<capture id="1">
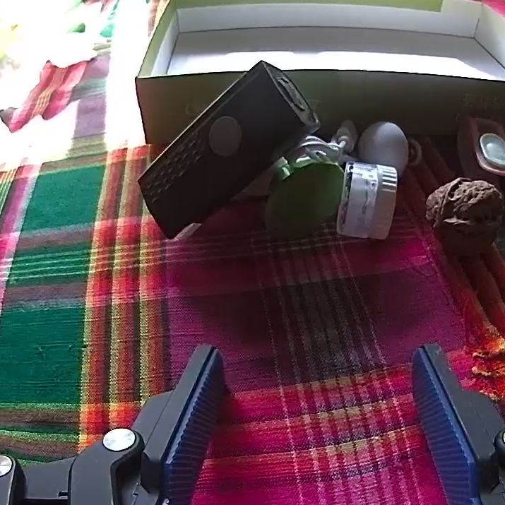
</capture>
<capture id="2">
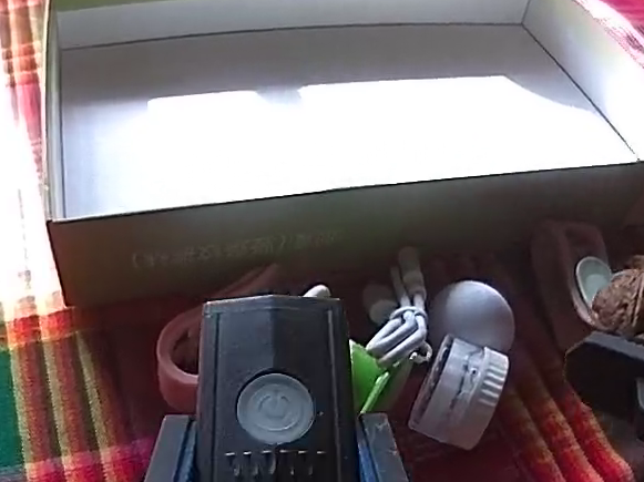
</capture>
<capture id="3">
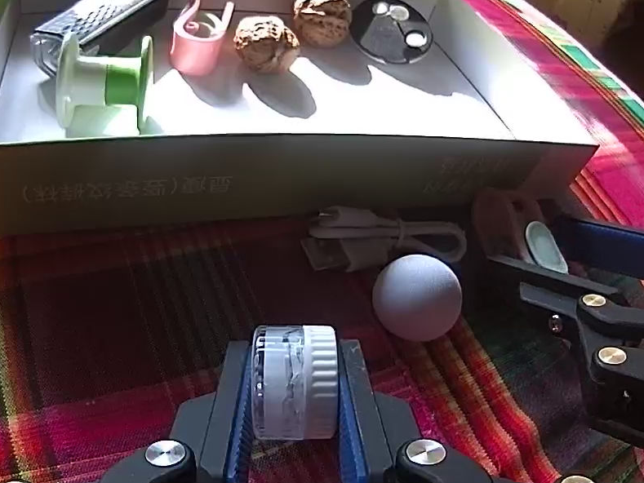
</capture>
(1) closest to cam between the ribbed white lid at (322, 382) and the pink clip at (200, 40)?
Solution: the ribbed white lid
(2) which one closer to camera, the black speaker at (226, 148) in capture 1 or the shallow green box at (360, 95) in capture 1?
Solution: The black speaker is the nearer one.
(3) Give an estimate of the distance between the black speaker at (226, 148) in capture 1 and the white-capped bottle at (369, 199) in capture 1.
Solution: Roughly 5.0 cm.
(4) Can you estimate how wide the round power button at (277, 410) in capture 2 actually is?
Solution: The round power button at (277, 410) in capture 2: about 1.3 cm.
